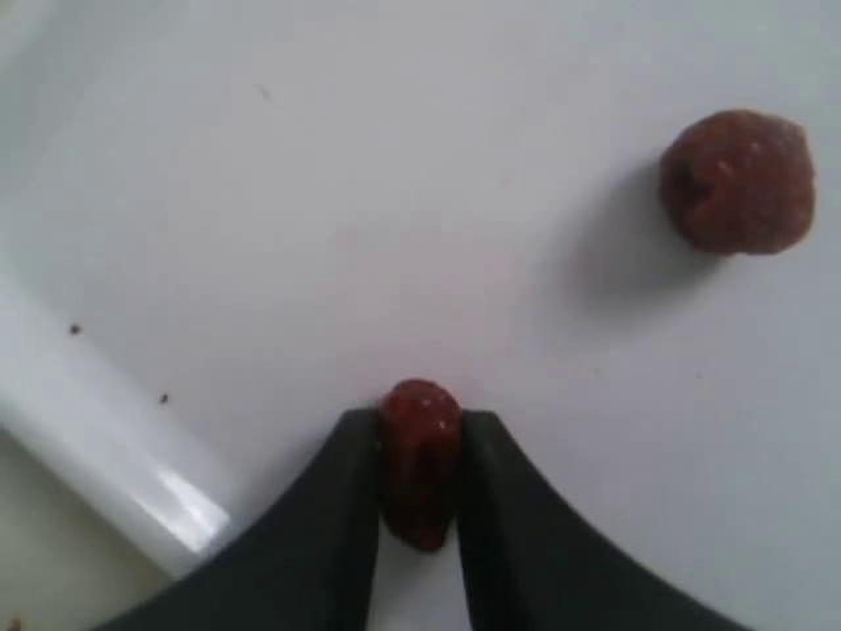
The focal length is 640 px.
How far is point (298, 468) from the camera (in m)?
0.129
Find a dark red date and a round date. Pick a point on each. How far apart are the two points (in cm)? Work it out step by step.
Dark red date: at (421, 459), depth: about 10.7 cm
Round date: at (735, 182), depth: about 10.3 cm
Gap across the image: about 6.7 cm
Depth gap = 10.7 - 10.3 = 0.4 cm
Distance = sqrt(gap across the image^2 + depth gap^2) = sqrt(6.7^2 + 0.4^2) = 6.7 cm
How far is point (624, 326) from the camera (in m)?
0.124
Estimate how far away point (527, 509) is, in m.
0.083
